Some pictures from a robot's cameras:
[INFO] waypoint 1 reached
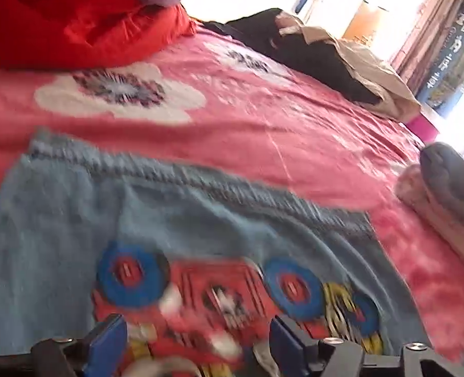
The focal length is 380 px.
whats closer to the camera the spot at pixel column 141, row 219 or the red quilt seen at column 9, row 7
The spot at pixel column 141, row 219
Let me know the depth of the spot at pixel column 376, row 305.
Approximately 11.8 in
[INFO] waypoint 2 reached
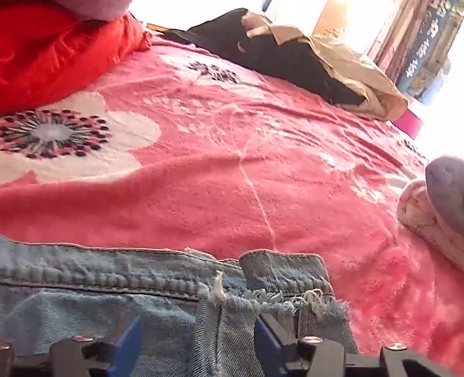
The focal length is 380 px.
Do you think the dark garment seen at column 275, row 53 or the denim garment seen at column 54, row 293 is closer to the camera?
The denim garment
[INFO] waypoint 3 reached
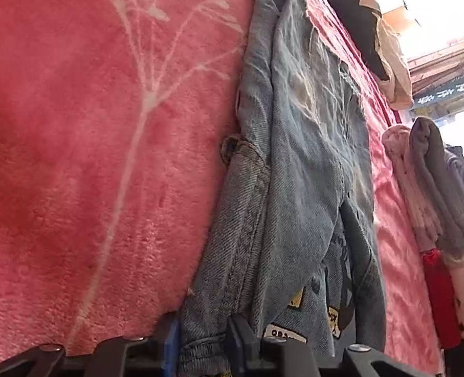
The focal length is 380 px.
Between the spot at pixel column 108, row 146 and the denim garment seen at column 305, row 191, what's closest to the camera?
The spot at pixel column 108, row 146
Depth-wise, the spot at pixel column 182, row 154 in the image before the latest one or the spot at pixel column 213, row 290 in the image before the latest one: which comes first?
The spot at pixel column 213, row 290 in the image before the latest one
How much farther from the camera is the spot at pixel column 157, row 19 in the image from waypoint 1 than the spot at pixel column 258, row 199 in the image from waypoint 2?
7.4 in
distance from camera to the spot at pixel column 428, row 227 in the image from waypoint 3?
Approximately 25.2 in
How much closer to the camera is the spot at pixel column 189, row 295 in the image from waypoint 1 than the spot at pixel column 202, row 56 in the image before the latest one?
21.8 in
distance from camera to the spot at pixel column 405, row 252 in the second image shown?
Approximately 15.1 in
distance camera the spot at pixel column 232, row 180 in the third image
Approximately 6.8 in
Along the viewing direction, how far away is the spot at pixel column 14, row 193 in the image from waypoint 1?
Approximately 8.5 in
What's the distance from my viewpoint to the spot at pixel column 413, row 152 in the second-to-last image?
Approximately 32.4 in
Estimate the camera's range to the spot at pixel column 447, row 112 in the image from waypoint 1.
Approximately 73.0 in
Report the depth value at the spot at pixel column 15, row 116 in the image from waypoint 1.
Approximately 11.4 in
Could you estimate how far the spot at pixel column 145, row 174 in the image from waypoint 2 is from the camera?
Approximately 12.0 in
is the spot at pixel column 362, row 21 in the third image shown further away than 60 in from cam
Nope
